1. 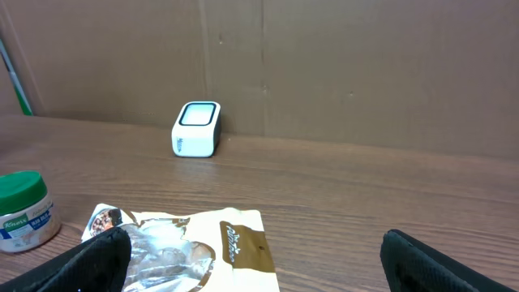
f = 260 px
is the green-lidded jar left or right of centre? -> left
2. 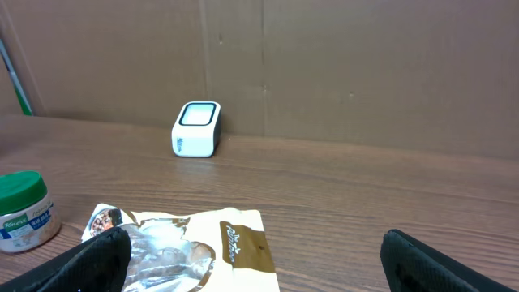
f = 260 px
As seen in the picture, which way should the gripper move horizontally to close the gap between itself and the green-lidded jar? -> left
